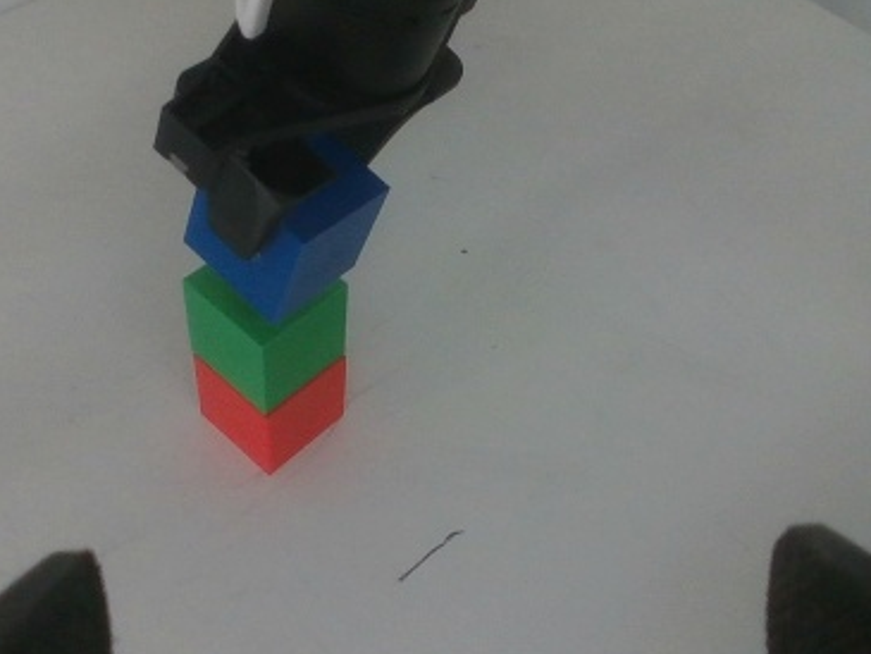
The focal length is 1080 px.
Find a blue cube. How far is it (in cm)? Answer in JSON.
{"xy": [309, 254], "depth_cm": 39.5}
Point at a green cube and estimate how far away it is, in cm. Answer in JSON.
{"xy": [266, 356], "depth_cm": 44.8}
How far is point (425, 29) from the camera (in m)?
0.307
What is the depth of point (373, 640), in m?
0.478
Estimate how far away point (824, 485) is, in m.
0.533
